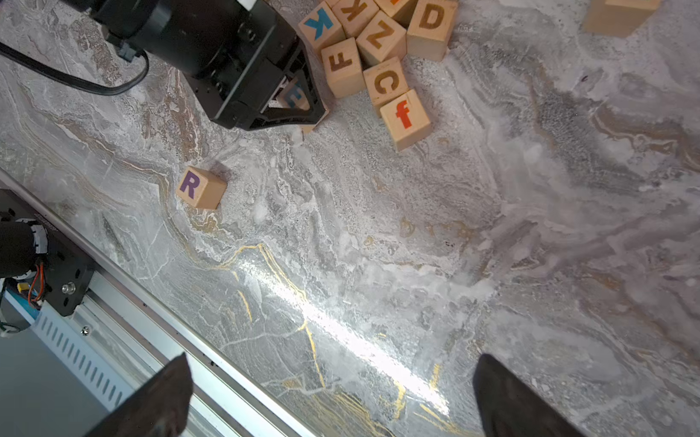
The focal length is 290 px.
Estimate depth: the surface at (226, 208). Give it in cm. About 28.9 centimetres.
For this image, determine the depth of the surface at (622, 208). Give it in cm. About 22.1 centimetres.
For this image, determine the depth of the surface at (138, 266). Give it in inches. About 12.2 inches.
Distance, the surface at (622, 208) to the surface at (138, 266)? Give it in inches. About 17.6 inches.
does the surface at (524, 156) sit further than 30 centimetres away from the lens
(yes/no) No.
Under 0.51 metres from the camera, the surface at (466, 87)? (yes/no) Yes.
